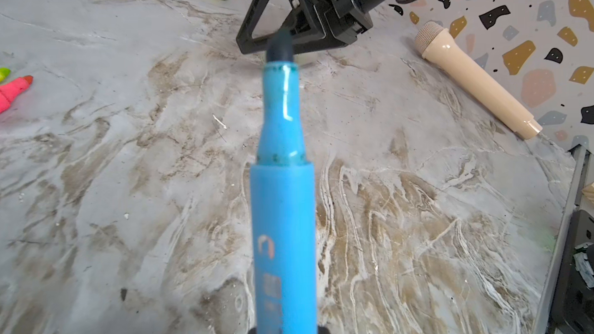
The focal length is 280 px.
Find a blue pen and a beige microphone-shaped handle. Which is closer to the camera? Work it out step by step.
Blue pen: at (281, 205), depth ≈ 5.8 cm
Beige microphone-shaped handle: at (474, 80), depth ≈ 44.2 cm
Depths: 5.8 < 44.2
Answer: blue pen
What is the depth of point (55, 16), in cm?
26.0
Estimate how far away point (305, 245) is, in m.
0.061
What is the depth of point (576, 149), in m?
0.508
